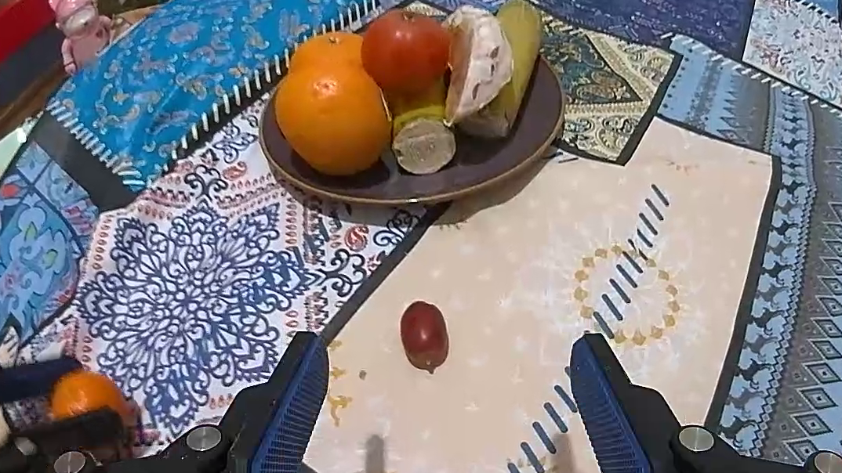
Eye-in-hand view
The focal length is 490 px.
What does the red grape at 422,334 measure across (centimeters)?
1.9 centimeters.
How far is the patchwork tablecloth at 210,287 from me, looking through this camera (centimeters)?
23.1 centimeters.
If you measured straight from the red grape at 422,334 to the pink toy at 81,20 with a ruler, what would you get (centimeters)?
94.3 centimeters.
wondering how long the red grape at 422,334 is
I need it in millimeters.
31 millimeters.
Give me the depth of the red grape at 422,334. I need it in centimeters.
19.5 centimeters.
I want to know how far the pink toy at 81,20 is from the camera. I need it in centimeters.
67.1 centimeters.
